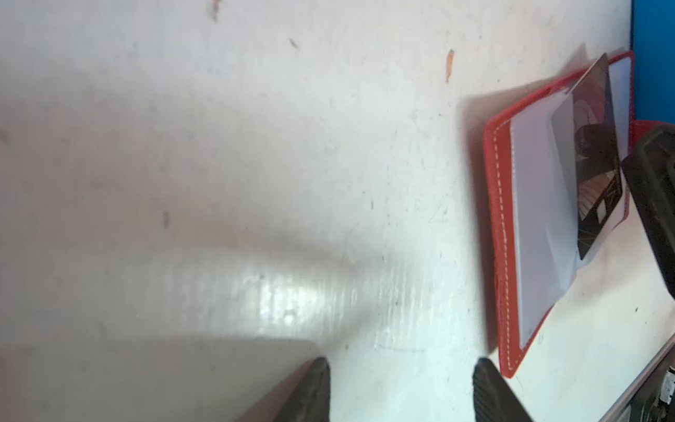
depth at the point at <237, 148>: 7.9 centimetres
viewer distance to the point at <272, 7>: 7.5 centimetres
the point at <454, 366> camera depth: 13.7 centimetres
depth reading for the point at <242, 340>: 8.9 centimetres
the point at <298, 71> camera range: 8.1 centimetres
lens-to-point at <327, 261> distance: 9.6 centimetres
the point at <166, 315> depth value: 8.0 centimetres
